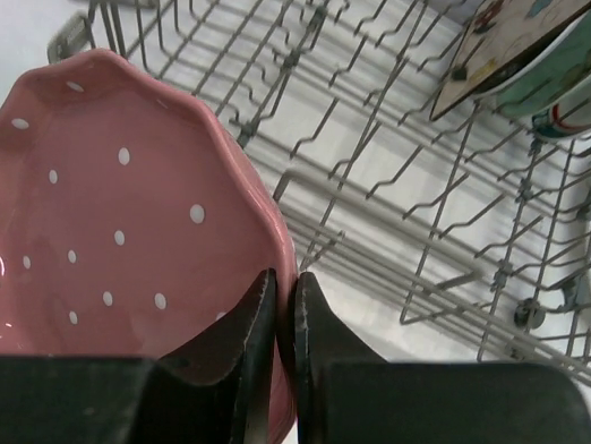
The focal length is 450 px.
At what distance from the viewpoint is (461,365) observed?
0.112 ft

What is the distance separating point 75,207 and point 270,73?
1.146 ft

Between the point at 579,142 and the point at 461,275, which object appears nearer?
the point at 461,275

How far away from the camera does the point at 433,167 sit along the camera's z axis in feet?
1.71

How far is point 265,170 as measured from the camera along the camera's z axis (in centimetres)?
46.7

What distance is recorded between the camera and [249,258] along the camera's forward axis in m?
0.16

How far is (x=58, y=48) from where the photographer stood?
11.85 inches

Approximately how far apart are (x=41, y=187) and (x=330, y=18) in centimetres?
43.9

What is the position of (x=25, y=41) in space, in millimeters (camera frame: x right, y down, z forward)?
(-279, -186, 465)

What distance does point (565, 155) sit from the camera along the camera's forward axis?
1.768 feet

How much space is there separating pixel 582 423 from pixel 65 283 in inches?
8.62

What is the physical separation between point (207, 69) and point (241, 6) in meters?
0.10

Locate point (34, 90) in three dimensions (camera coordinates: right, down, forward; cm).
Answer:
(-11.4, -5.7, 19.6)

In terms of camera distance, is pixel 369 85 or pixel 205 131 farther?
pixel 369 85

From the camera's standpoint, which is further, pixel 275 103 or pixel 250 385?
pixel 275 103

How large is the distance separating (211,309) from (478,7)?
0.59 metres

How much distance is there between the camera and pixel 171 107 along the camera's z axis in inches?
6.79

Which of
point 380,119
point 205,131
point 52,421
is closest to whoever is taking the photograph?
point 52,421

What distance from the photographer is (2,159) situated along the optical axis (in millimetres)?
213

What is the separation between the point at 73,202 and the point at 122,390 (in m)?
0.19

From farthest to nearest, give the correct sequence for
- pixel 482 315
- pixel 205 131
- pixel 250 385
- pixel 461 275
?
pixel 461 275, pixel 482 315, pixel 205 131, pixel 250 385

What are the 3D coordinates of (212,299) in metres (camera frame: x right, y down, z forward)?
(-0.032, 0.030, 0.170)

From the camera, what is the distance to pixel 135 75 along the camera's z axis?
0.579 ft
